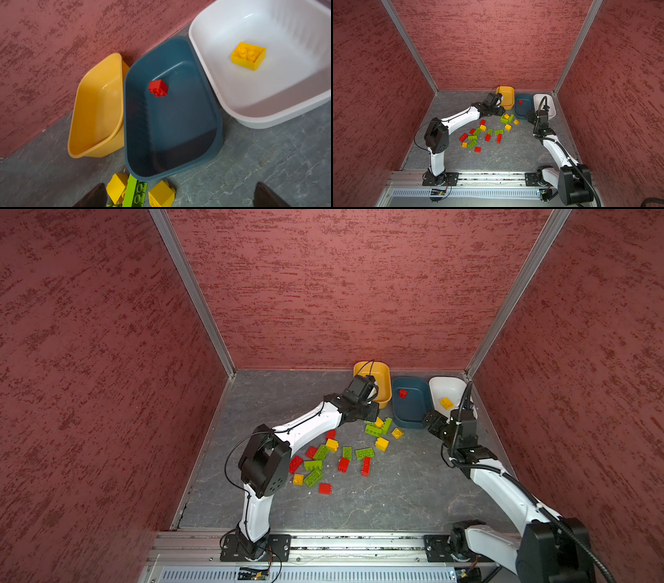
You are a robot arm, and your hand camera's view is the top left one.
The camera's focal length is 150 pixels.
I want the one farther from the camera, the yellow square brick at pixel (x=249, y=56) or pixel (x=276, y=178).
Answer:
The yellow square brick at pixel (x=249, y=56) is more distant.
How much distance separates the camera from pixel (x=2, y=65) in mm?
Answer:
It's roughly 429 mm from the lens.
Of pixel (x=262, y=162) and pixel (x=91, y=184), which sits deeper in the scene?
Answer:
Pixel (x=91, y=184) is more distant.
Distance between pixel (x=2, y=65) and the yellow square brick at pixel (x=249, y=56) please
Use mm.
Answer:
My estimate is 593 mm.
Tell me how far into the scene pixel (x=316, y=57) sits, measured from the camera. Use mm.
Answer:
About 206 mm from the camera.
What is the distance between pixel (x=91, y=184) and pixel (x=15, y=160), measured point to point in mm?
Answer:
I'd say 492 mm.
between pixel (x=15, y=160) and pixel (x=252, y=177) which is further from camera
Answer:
Pixel (x=15, y=160) is more distant.
